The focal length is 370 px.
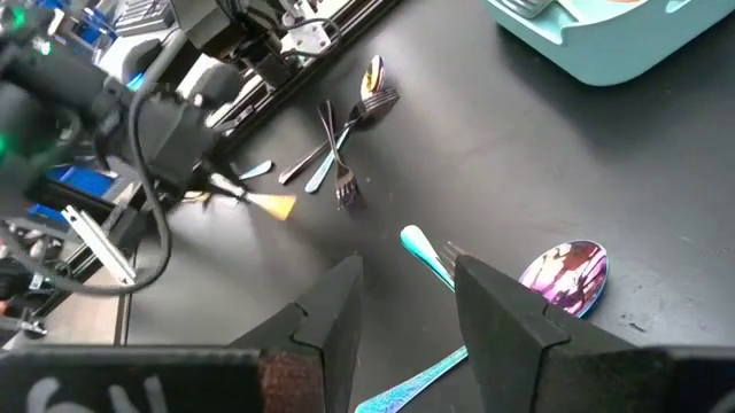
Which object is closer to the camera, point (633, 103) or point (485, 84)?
point (633, 103)

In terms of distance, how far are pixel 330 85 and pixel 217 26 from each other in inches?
5.90

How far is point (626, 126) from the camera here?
26.2cm

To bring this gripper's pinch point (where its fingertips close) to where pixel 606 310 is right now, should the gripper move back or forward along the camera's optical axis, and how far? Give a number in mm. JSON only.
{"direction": "forward", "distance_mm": 111}

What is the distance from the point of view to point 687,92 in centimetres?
25.0

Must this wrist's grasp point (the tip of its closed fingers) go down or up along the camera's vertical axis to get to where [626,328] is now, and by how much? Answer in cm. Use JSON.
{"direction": "down", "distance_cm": 5.0}

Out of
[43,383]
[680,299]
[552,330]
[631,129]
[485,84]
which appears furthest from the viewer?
[485,84]

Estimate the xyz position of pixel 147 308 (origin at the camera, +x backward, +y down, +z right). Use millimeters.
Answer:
(-508, 136, -310)

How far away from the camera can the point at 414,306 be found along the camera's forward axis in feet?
0.951

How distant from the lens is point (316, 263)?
0.369m

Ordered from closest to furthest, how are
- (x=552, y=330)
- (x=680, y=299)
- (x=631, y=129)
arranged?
(x=552, y=330), (x=680, y=299), (x=631, y=129)

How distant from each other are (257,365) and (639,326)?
0.241 m

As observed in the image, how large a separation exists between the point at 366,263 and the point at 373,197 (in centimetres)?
6.7

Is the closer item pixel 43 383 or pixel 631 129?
pixel 43 383

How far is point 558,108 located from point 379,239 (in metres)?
0.184

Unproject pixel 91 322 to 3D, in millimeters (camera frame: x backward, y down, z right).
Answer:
(-576, 178, -441)

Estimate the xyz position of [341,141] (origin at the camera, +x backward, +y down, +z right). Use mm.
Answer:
(-429, -77, -37)

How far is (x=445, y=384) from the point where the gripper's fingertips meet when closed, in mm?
178

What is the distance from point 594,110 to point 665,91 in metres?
0.044

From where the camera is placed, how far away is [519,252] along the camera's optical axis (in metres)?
0.264

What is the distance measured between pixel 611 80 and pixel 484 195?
0.125 metres

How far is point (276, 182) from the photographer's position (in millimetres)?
470

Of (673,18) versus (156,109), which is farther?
(156,109)

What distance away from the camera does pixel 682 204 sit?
22.3 centimetres

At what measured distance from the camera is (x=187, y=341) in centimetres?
42.6

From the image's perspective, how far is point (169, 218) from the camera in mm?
592

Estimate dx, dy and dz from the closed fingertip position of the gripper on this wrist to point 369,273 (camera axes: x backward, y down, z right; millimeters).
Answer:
(-219, 38, -14)
